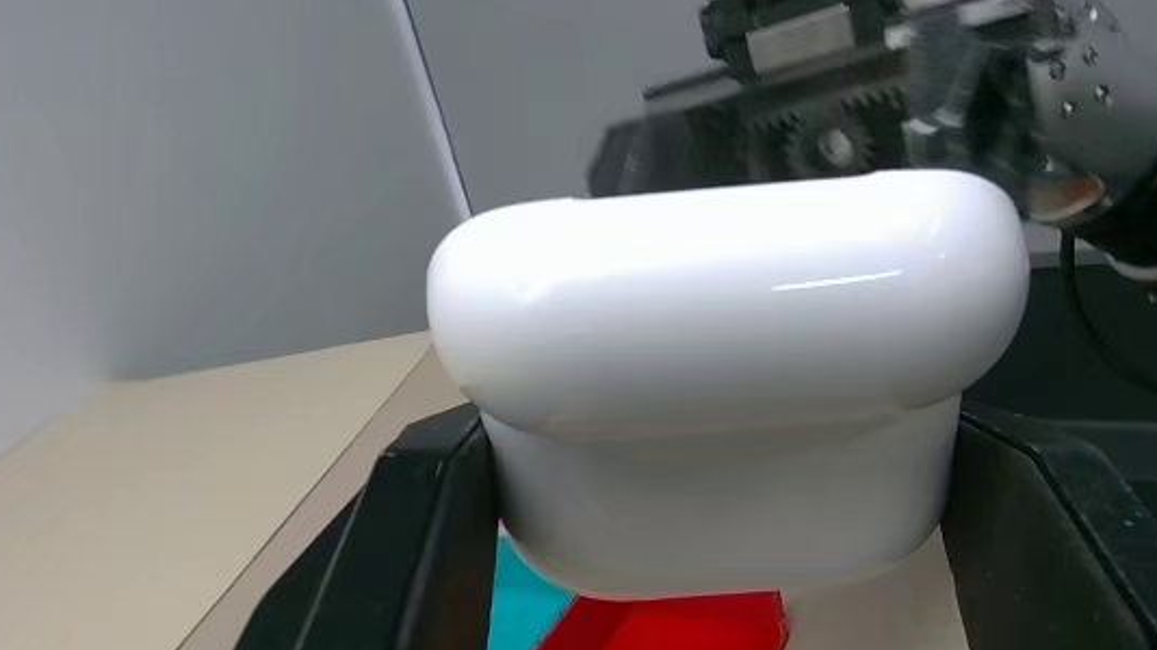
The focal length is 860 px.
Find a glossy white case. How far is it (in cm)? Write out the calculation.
Location: (716, 378)
Edge pixels: (481, 410), (988, 367)
Span in pixels = √((988 − 481)² + (410 − 367)²) = 509 px
Real span ≈ 4.5 cm
Depth = focal length × real span ÷ span in pixels = 860 × 4.5 ÷ 509 = 7.6 cm
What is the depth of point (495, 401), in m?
0.075
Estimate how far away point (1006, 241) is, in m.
0.073
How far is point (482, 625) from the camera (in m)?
0.089
